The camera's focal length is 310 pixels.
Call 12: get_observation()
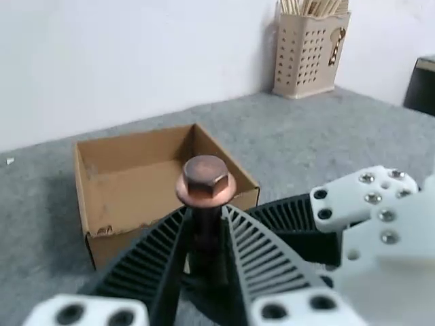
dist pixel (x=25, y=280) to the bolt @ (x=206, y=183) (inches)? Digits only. 9.1
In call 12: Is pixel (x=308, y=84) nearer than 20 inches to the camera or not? No.
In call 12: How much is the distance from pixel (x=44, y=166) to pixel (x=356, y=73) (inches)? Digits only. 28.2
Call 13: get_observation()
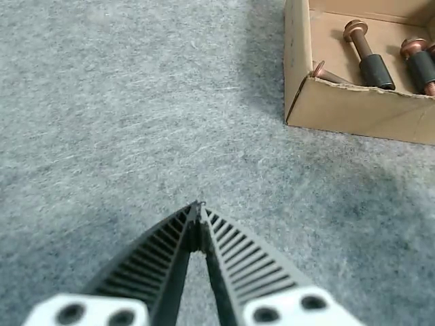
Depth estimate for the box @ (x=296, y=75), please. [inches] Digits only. 8.3
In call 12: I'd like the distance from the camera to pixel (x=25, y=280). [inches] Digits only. 9.8
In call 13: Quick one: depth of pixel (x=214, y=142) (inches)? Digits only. 8.5
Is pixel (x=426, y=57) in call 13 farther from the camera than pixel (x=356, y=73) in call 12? No.
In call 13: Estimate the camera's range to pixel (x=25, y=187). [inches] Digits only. 7.4
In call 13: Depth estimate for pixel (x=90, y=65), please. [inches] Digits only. 9.7
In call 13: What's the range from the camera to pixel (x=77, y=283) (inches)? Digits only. 6.4
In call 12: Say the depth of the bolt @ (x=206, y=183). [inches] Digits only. 4.0
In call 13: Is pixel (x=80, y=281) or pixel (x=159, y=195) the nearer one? pixel (x=80, y=281)
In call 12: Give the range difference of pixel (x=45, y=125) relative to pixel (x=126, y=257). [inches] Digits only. 13.5
